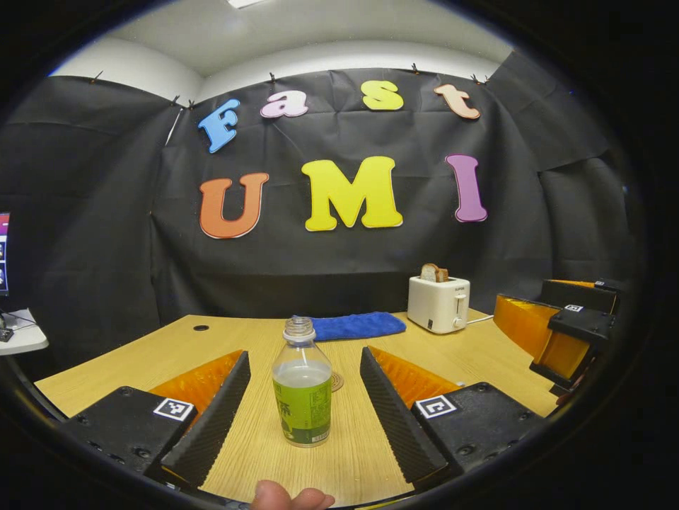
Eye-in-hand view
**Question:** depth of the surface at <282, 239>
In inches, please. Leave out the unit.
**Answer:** 28

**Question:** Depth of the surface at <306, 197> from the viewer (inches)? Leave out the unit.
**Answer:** 29

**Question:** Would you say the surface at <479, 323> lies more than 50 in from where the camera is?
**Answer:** no

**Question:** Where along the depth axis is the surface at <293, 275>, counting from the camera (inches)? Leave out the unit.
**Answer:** 28

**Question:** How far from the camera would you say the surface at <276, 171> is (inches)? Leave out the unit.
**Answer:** 30

